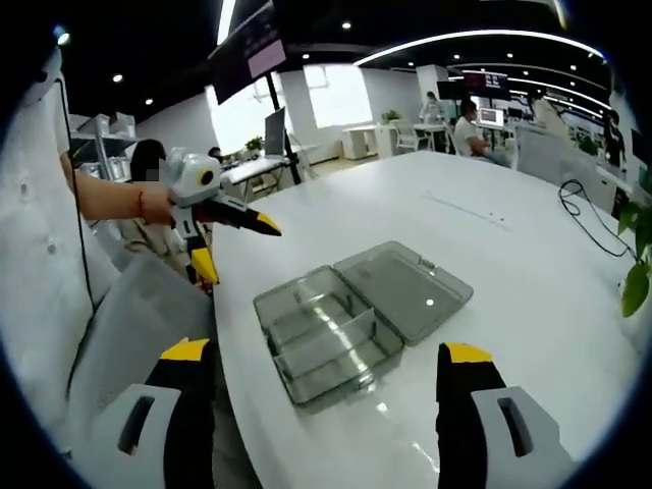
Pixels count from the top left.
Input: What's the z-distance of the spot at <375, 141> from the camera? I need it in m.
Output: 4.222 meters or so.
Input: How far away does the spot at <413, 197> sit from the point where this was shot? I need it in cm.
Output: I'd estimate 55.1 centimeters.
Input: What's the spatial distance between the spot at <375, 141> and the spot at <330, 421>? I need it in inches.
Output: I get 193.4 inches.
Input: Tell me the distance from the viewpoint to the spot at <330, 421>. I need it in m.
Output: It's roughly 0.162 meters from the lens.
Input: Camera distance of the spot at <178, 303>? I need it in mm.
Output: Looks like 274 millimeters.
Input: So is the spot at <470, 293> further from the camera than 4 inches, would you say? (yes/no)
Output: Yes.
